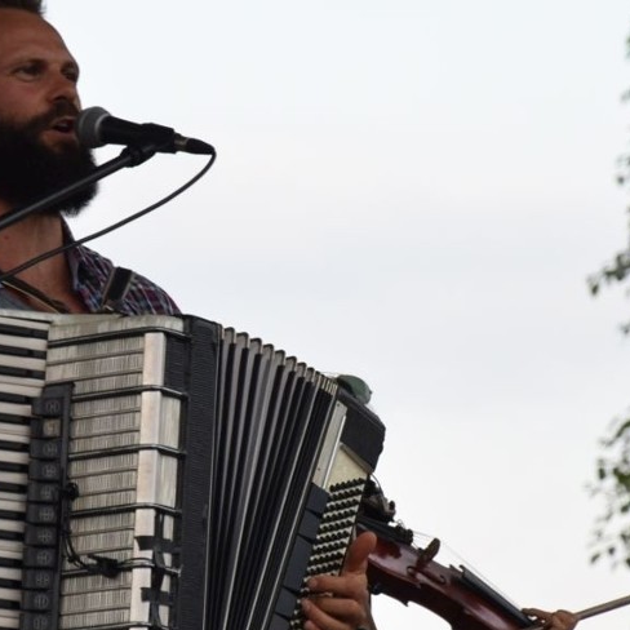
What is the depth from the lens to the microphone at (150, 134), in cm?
548.4
